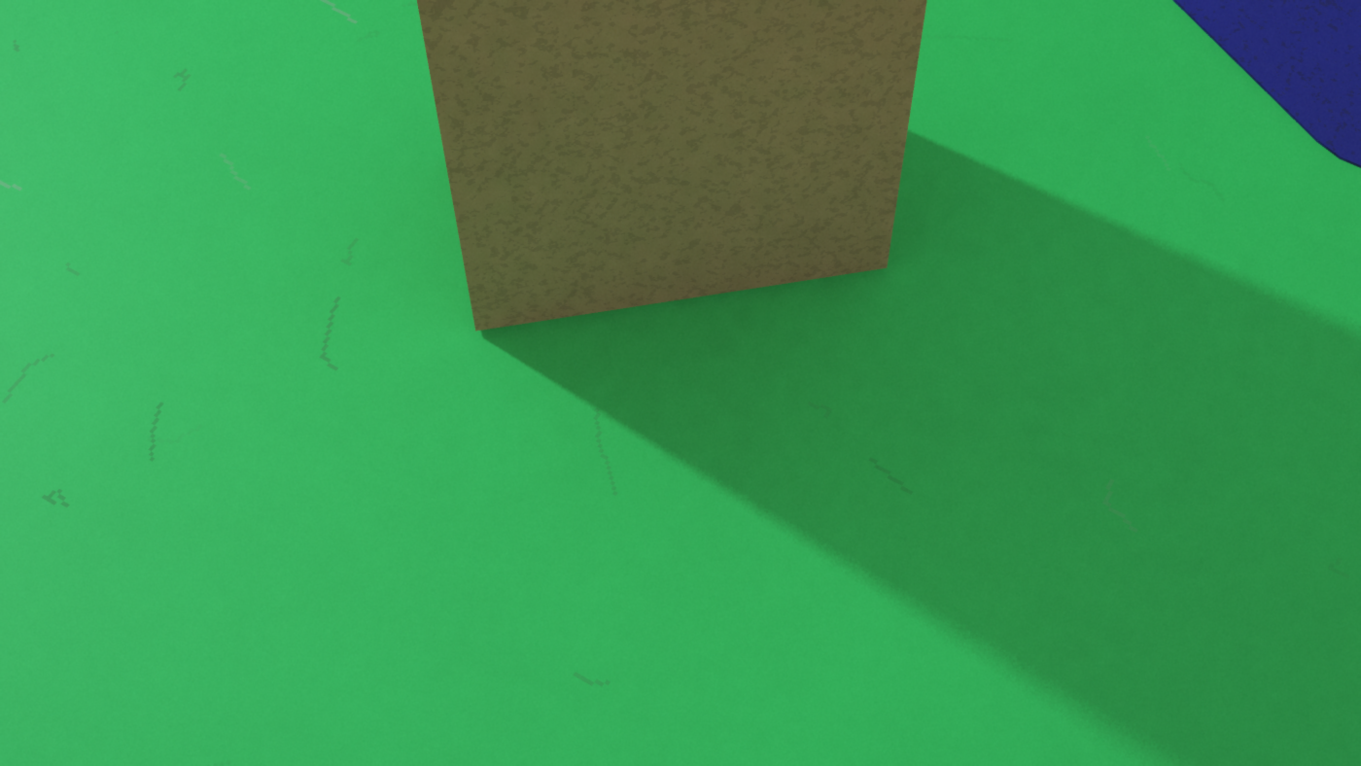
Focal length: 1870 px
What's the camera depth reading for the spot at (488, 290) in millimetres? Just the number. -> 319
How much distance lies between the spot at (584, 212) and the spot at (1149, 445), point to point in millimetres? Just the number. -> 103
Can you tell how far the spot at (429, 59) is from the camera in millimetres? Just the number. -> 269
